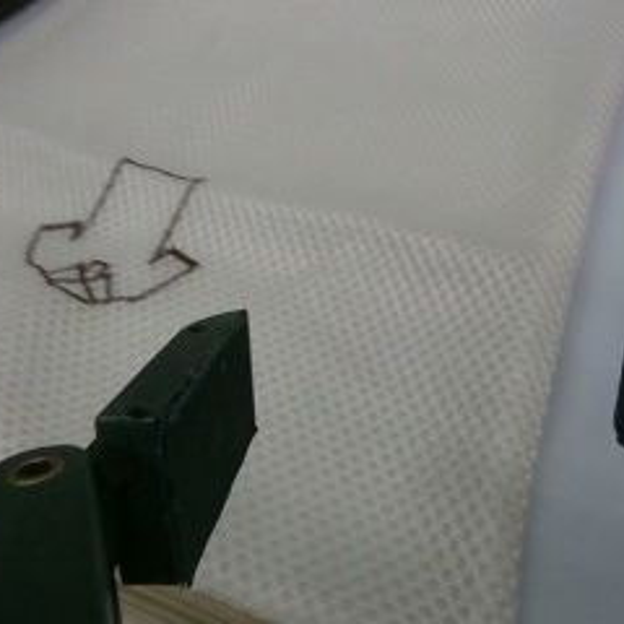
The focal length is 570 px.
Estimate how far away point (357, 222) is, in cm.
19.2
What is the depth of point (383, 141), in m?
0.221
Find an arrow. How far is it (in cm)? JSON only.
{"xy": [115, 235], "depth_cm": 19.6}
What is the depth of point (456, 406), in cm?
15.1
